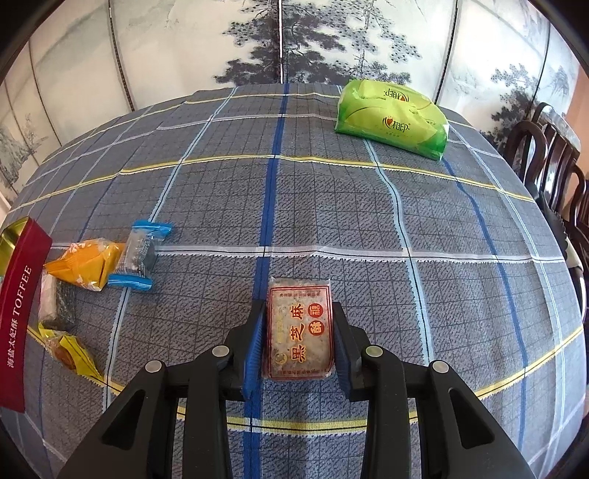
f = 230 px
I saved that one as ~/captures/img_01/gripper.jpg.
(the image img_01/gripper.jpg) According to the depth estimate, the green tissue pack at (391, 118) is 0.200 meters from the camera.
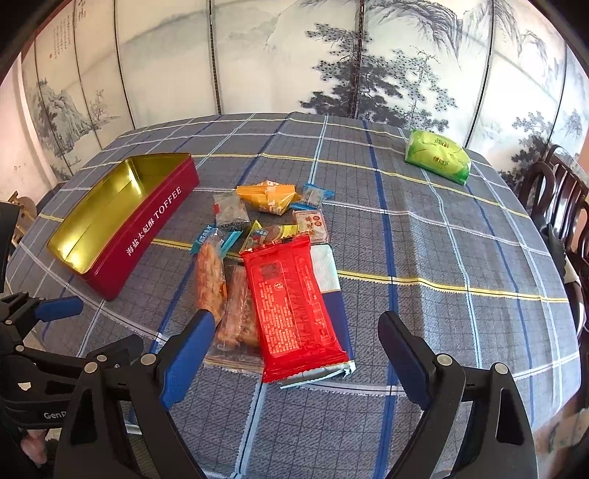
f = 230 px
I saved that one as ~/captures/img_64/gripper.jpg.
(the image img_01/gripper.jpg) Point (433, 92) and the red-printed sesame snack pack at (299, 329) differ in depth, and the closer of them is the red-printed sesame snack pack at (299, 329).
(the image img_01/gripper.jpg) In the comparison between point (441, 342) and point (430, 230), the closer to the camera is point (441, 342).
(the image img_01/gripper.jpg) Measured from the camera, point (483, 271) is 0.141 meters away.
